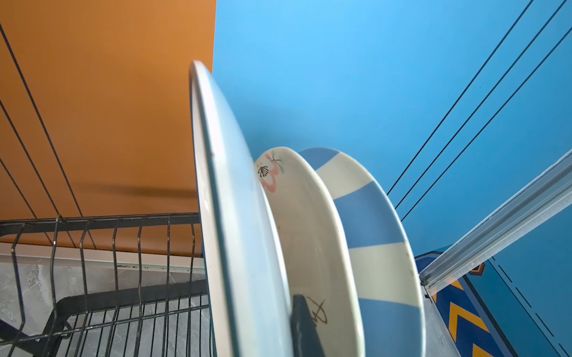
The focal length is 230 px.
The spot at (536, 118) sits 34.8 centimetres from the camera.
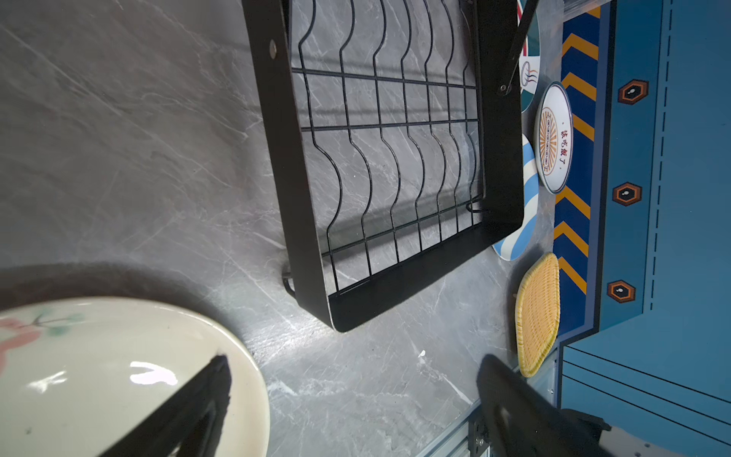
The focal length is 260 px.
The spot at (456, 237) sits 30.8 centimetres from the camera.
